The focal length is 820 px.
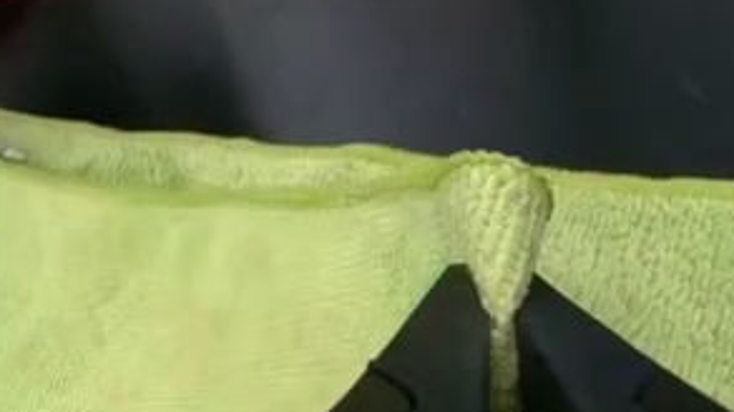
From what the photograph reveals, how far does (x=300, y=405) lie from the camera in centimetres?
18.2

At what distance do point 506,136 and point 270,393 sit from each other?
0.302ft

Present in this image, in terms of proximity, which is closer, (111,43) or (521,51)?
(521,51)

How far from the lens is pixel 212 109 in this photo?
253 millimetres

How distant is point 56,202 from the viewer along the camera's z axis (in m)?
0.233

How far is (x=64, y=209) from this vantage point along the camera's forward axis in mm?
231

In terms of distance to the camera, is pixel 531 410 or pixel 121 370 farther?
pixel 121 370

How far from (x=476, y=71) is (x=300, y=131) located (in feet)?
0.179

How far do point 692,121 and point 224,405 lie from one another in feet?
0.452

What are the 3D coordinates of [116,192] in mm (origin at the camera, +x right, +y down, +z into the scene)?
(-69, -4, 230)

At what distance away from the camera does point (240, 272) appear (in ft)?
0.668

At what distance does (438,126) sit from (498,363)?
0.476 feet

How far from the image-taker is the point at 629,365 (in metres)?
0.075

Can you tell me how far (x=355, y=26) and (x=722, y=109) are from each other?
114 mm

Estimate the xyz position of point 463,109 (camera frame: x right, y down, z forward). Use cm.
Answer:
(2.8, -2.8, 23.0)

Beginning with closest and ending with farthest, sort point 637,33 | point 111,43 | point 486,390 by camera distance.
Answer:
point 486,390 < point 637,33 < point 111,43

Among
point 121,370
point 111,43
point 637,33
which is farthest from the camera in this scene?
point 111,43

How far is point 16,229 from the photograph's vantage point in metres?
0.234

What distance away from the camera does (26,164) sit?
0.249 meters

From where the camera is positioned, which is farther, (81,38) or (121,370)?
(81,38)

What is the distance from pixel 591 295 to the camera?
17.8 cm

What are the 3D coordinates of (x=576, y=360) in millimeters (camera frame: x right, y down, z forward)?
(20, 15, 77)

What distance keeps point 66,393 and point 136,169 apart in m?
0.065
